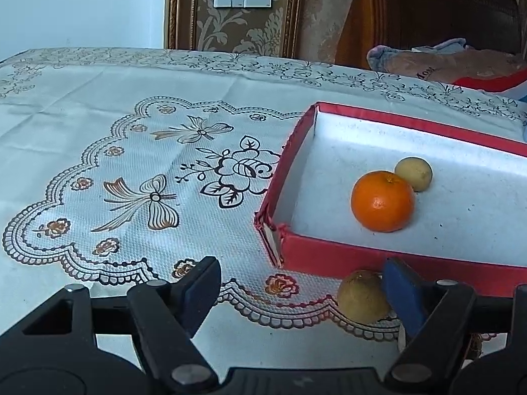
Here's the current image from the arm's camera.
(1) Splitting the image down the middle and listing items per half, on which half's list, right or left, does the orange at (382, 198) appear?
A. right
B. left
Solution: A
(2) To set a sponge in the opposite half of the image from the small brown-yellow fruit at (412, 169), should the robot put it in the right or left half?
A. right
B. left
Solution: B
